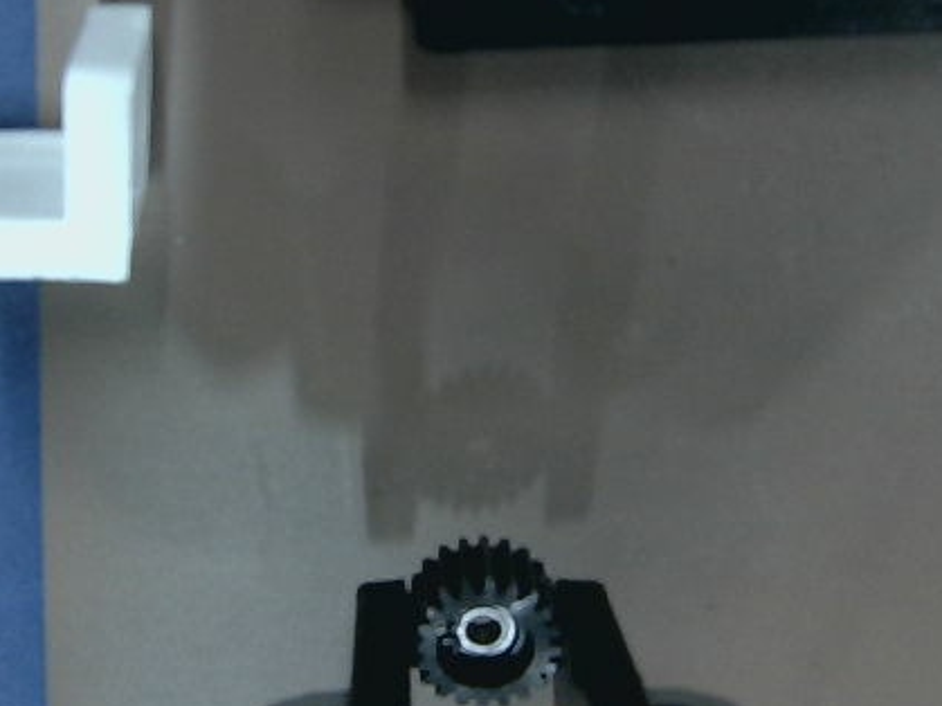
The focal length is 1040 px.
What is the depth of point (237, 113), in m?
0.139
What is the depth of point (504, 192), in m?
0.147
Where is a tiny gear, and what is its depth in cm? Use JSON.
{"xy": [479, 596], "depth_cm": 14.9}
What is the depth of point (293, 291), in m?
0.150
